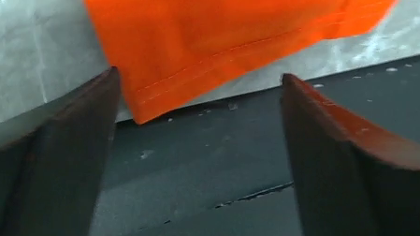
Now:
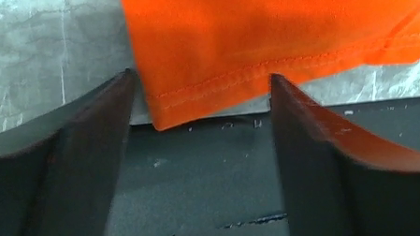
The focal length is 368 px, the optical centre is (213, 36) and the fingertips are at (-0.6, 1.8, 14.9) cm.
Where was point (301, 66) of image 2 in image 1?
[265, 48]
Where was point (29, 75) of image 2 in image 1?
[10, 88]
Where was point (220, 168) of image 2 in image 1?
[203, 152]
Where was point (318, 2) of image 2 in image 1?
out of view
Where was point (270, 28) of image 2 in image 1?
[229, 18]
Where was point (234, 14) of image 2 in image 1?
[193, 9]
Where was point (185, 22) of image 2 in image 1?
[149, 21]
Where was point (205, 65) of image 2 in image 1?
[174, 58]
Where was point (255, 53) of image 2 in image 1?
[219, 42]
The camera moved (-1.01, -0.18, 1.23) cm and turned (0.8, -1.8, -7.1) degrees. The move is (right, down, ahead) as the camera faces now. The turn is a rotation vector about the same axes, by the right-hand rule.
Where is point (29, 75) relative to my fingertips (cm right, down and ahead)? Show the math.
Match in image 1: (10, 88)
Lens distortion: small
Corrected for the turn = (10, 88) rotated by (-0.8, 1.8, 7.1) degrees = (19, 68)
Disparity in x = 19 - 29 = -10 px
Pixels from centre = 19 - 213 = -194 px
Depth = (focal length · move right - pixels from centre · move ahead) / disparity = (368 · (-1.01) - (-194) · 1.23) / (-10) = (-371.68 - (-238.62)) / (-10) = -133.06 / (-10) = 13.3 cm
Right of the camera = (x - centre x) · depth / focal length = (29 - 213) · 13.3 / 368 = -6.7 cm
Down from the camera = (y - centre y) · depth / focal length = (75 - 36) · 13.3 / 368 = 1.4 cm
Offset = (right, down, depth) - fingertips = (-6.7, 1.4, 13.3) - (-0.6, 1.8, 14.9) = (-6.1, -0.4, -1.6) cm
If I closed now, would that point be between the fingertips? no
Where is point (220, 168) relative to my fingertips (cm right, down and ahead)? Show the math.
Match in image 1: (203, 152)
Lens distortion: small
Corrected for the turn = (203, 152) rotated by (-0.8, 1.8, 7.1) degrees = (200, 156)
Disparity in x = 200 - 220 = -20 px
Pixels from centre = 200 - 213 = -13 px
Depth = (focal length · move right - pixels from centre · move ahead) / disparity = (368 · (-1.01) - (-13) · 1.23) / (-20) = (-371.68 - (-15.99)) / (-20) = -355.69 / (-20) = 17.8 cm
Right of the camera = (x - centre x) · depth / focal length = (220 - 213) · 17.8 / 368 = 0.3 cm
Down from the camera = (y - centre y) · depth / focal length = (168 - 36) · 17.8 / 368 = 6.4 cm
Offset = (right, down, depth) - fingertips = (0.3, 6.4, 17.8) - (-0.6, 1.8, 14.9) = (0.9, 4.6, 2.9) cm
If I closed now, would that point be between the fingertips? no
